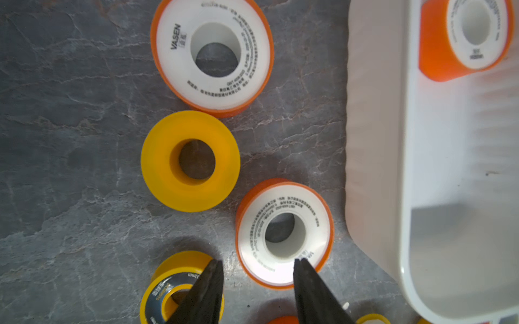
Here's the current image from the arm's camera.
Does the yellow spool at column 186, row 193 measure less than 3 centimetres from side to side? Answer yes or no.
no

